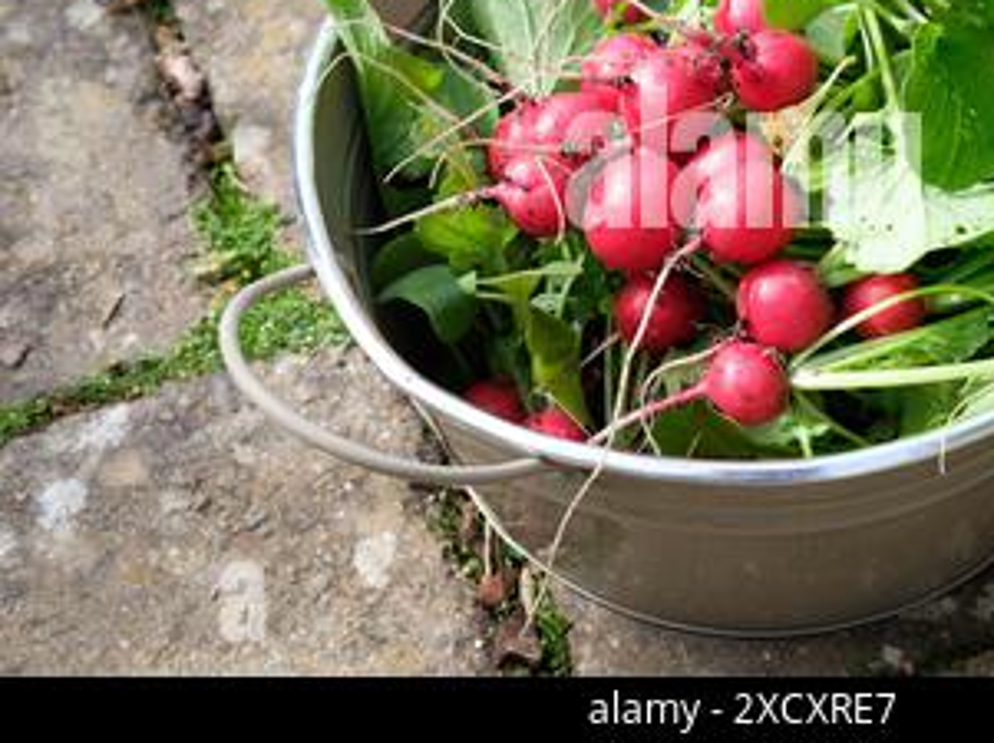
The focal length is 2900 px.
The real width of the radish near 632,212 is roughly 25 mm.
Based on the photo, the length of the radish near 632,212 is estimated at 36 mm.
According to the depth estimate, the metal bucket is 793 mm from the camera.
